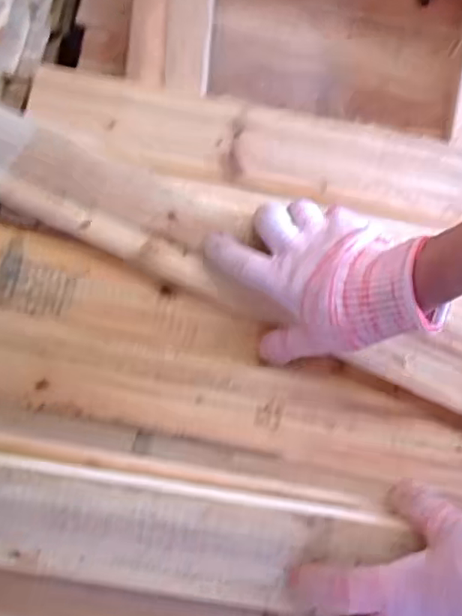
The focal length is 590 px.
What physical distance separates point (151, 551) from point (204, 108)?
35.0 cm

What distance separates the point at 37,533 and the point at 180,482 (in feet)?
0.323

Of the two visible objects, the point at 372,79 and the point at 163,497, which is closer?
the point at 163,497

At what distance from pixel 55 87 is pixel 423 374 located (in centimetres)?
39.4

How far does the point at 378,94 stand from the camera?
22.45 inches

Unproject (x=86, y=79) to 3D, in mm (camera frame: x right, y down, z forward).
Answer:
(-126, -200, 507)

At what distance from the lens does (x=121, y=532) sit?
0.405m

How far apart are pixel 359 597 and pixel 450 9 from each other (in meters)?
0.534

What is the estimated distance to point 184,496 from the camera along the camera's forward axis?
40.4 cm

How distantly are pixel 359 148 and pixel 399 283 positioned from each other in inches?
6.46

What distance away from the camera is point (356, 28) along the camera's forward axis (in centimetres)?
57.5

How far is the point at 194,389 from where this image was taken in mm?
481

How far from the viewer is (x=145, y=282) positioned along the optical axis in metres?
0.489

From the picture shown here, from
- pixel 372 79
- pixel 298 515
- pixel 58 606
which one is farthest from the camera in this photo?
pixel 372 79

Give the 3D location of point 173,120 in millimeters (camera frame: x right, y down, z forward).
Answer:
(-49, -162, 501)

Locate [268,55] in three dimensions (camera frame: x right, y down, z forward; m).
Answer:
(0.038, -0.252, 0.571)

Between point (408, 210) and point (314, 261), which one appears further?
point (408, 210)

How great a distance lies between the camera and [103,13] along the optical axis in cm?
57.3

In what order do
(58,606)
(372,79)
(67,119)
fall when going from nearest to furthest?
1. (58,606)
2. (67,119)
3. (372,79)

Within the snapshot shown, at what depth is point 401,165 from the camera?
1.624 ft

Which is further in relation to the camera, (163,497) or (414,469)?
(414,469)

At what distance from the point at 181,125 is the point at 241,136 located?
5.3cm

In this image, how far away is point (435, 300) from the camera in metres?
0.375
